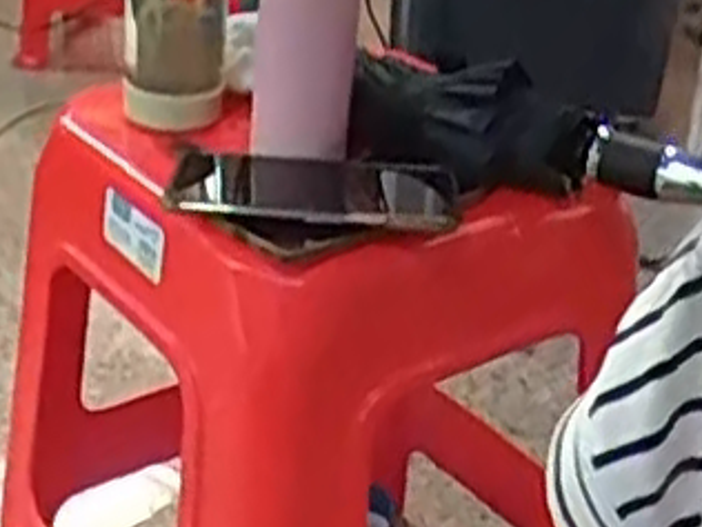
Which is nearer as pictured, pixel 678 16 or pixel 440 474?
pixel 440 474

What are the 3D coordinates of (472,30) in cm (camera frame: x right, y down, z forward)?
(14.9, -28.7, 158.2)

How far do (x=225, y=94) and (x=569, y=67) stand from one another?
0.932 metres

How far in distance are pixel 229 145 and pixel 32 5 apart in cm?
109.5

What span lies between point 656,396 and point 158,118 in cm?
50.2

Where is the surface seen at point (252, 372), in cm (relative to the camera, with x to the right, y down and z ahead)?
(-5.5, 6.0, 71.7)

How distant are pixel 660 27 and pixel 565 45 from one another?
15.5 cm

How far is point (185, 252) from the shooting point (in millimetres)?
712

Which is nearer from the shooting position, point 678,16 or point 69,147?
point 69,147

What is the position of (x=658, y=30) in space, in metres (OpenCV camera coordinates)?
(0.408, -0.310, 1.715)

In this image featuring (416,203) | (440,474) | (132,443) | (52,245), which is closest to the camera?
(416,203)

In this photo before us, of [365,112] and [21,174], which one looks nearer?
[365,112]

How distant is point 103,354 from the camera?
137.0 centimetres

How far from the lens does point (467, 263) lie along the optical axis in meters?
0.730

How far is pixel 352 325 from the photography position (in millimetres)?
698

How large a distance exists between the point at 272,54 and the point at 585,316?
25.5cm

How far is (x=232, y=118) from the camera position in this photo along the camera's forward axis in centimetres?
80.3

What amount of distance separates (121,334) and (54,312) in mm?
518

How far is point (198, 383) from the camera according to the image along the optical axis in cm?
73.8

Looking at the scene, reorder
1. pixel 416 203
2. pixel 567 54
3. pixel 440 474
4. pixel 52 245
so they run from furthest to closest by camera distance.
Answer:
pixel 567 54 → pixel 440 474 → pixel 52 245 → pixel 416 203

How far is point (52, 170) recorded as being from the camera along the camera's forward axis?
83.7 cm

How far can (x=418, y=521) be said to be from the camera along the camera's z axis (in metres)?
1.201

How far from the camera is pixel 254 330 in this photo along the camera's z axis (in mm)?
710
